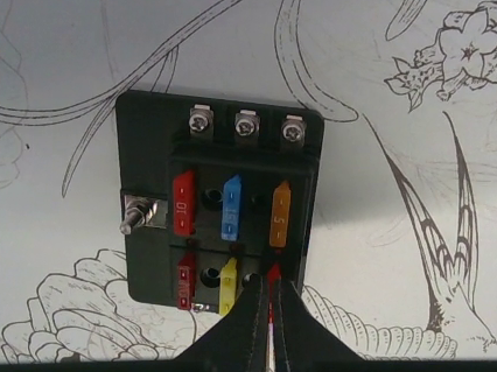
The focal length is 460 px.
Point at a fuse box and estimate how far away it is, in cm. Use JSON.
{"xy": [221, 172], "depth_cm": 14.1}
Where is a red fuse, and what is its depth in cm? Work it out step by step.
Pixel: (184, 186)
Opposite edges: (184, 173), (184, 236)
Apparent size = 236 - 173 = 63 px
Physical size ≈ 2.0 cm
Distance = focal length × physical size / apparent size = 460 × 2.0 / 63 = 14.6 cm
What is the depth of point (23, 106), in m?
0.162
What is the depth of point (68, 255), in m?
0.189
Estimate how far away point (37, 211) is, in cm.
18.1
